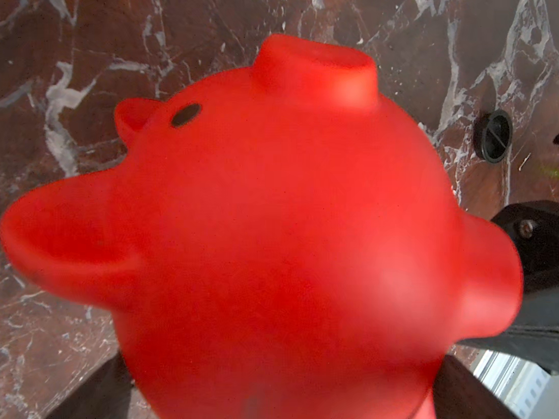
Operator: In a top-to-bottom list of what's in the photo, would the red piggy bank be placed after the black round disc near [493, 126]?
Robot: Yes.
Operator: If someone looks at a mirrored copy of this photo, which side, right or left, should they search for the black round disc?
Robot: Left.
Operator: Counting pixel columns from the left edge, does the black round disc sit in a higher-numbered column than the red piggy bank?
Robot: Yes.
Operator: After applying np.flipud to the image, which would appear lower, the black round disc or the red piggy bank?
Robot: The black round disc.
